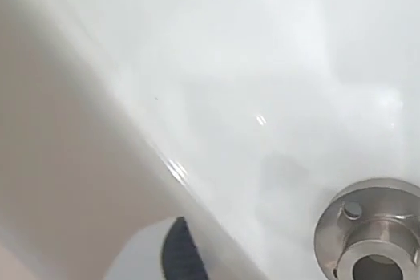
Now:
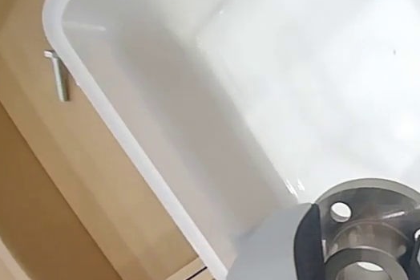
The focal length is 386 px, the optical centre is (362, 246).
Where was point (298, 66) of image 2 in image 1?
out of view
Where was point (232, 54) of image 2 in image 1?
out of view
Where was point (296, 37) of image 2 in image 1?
out of view
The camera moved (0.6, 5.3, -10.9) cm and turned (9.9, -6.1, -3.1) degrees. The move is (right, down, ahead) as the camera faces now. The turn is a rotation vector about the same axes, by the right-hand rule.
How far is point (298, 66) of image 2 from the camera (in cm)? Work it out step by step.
Match in image 1: out of view, so can't triangulate
Estimated depth ≈ 24.9 cm
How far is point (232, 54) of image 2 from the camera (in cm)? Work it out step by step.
Match in image 1: out of view, so can't triangulate
Estimated depth ≈ 25.9 cm
